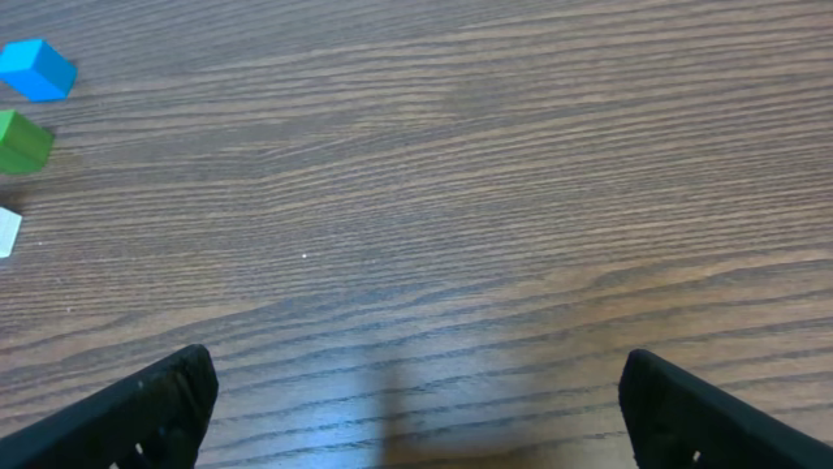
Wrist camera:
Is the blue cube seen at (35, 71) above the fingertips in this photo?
Yes.

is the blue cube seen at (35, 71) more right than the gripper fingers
No

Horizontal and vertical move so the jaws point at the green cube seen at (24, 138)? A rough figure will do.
That's 24 cm to the left and 1 cm up.

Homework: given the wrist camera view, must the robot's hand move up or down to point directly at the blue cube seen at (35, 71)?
The answer is up.

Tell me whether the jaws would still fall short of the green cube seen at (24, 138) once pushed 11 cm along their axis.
Yes

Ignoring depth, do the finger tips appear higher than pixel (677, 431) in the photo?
Yes.

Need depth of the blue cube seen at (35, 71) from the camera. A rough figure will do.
27 cm.

